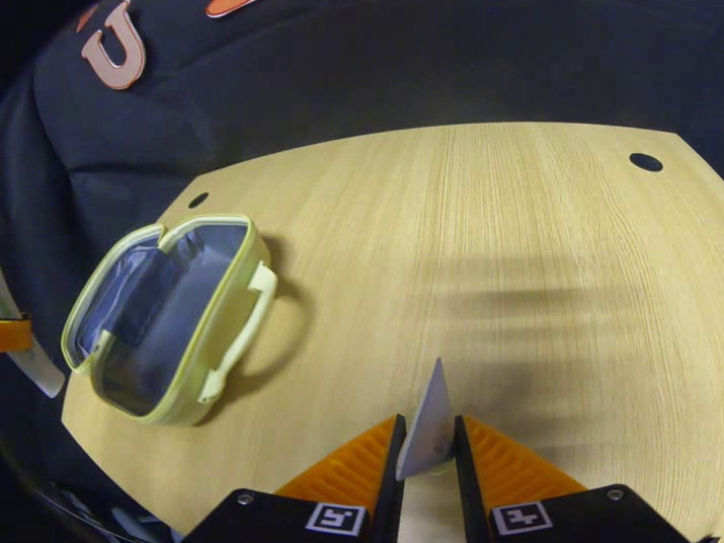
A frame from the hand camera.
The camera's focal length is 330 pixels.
Which of the two, pixel column 294, row 466 or pixel column 547, row 228, is further from the camera?
Pixel column 547, row 228.
Depth-wise, pixel column 257, row 248 or pixel column 655, row 360: which comes first?
Pixel column 655, row 360.
Between pixel column 454, row 333 and pixel column 440, row 165, which is at greater depth?
Pixel column 440, row 165.
Compute the depth of pixel column 620, row 217 in camera coordinates. I need it in mm.
281 mm.
How far does pixel column 440, row 165 sit from pixel column 294, row 466? I need it in mm.
459 mm.
Calculate the distance from pixel column 454, row 333 to pixel column 620, row 217. I need it in mm.
253 mm.
